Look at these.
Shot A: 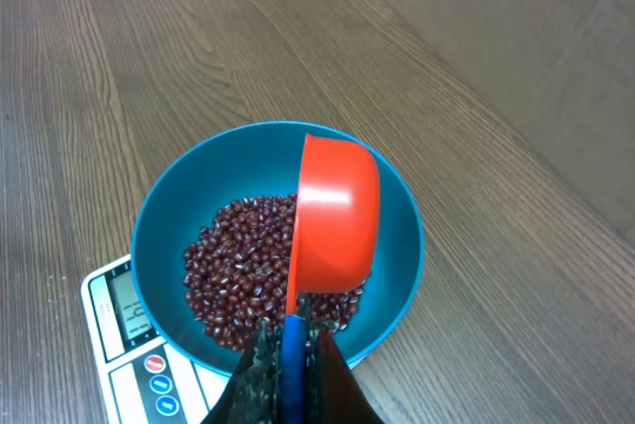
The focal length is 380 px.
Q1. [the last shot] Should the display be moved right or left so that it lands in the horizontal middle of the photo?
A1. right

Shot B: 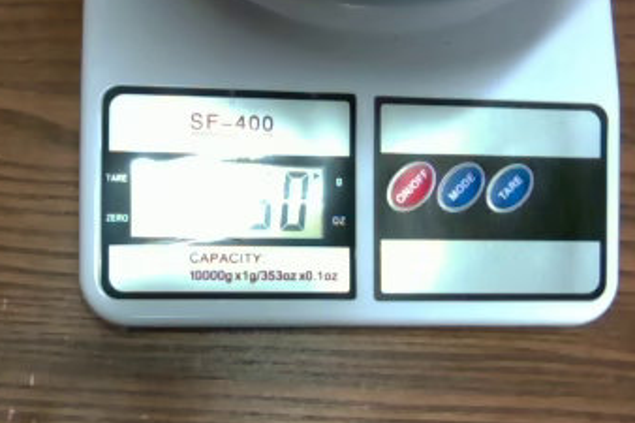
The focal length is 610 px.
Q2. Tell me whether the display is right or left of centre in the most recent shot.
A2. left

